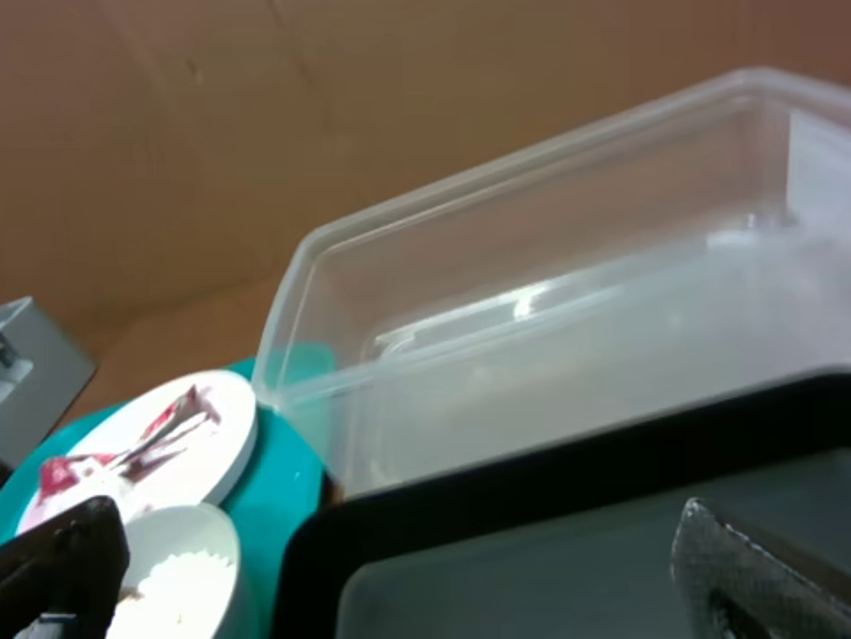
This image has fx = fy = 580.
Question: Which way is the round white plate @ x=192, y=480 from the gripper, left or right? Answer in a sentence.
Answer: With the gripper as reference, the round white plate @ x=192, y=480 sits to the left.

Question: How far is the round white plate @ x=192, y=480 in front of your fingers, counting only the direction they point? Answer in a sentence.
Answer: The gripper's remaining advance to be level with the round white plate @ x=192, y=480 is 23.6 centimetres.

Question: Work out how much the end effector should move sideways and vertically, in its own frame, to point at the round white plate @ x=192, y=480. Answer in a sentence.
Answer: To center the round white plate @ x=192, y=480 on the tool axis, the gripper moves 14.1 centimetres to the left and 19.2 centimetres down.

